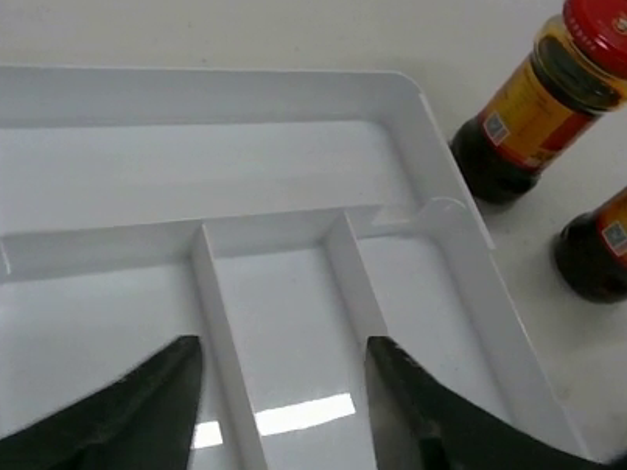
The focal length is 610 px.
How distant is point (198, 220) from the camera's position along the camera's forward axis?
29.6 centimetres

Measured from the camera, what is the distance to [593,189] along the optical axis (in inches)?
19.04

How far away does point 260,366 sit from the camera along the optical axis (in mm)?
303

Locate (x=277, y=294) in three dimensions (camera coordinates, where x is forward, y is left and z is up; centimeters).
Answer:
(32.9, 2.0, -3.3)

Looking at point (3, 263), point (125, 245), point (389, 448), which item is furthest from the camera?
point (125, 245)

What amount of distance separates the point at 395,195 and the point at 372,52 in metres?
0.135

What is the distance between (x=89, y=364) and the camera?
276mm

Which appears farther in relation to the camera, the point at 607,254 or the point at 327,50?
the point at 327,50

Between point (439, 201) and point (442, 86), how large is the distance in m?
0.158

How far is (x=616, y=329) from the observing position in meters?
0.412

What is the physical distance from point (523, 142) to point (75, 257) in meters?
0.271

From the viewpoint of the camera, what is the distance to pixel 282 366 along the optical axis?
1.010 ft

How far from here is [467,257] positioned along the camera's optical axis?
363mm

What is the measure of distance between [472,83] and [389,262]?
205mm

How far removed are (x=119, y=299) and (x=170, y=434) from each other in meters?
0.196

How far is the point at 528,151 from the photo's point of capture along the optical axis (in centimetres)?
38.6

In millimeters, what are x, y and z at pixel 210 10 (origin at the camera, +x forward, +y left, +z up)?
(435, 72, 157)

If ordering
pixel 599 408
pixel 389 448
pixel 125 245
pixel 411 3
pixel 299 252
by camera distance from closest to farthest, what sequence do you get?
1. pixel 389 448
2. pixel 125 245
3. pixel 299 252
4. pixel 599 408
5. pixel 411 3

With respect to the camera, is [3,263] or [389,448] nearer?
[389,448]

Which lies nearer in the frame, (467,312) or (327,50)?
(467,312)

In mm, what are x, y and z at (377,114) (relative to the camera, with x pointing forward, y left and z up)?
(425, -44, 82)

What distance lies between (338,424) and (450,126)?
252mm

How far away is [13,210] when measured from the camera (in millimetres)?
303
